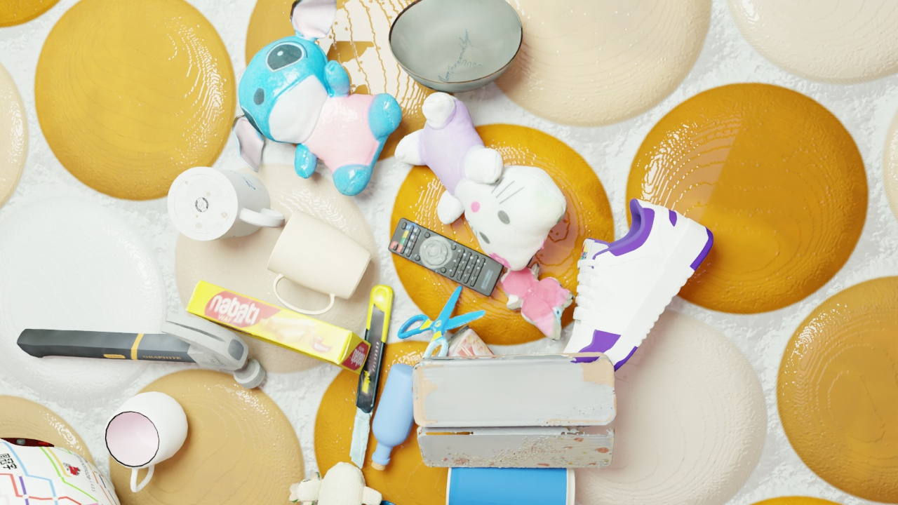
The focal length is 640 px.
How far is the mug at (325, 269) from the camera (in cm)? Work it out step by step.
Edges: (273, 248), (355, 290)
Real size: about 11.0 cm
Size in pixels = sqrt((355 - 273)^2 + (290 - 248)^2) = 92 px
Depth = focal length * real size / size in pixels = 640 * 11.0 / 92 = 76.5 cm
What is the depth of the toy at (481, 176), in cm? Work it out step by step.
Edges: (406, 135), (541, 247)
Real size: about 20.1 cm
Size in pixels = sqrt((541 - 406)^2 + (247 - 135)^2) = 175 px
Depth = focal length * real size / size in pixels = 640 * 20.1 / 175 = 73.5 cm
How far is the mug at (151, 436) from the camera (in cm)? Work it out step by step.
Edges: (175, 400), (117, 462)
Real size: about 10.8 cm
Size in pixels = sqrt((175 - 117)^2 + (462 - 400)^2) = 85 px
Depth = focal length * real size / size in pixels = 640 * 10.8 / 85 = 81.3 cm
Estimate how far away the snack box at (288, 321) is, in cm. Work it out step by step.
Edges: (191, 295), (366, 356)
Real size: about 22.0 cm
Size in pixels = sqrt((366 - 191)^2 + (356 - 295)^2) = 185 px
Depth = focal length * real size / size in pixels = 640 * 22.0 / 185 = 76.1 cm
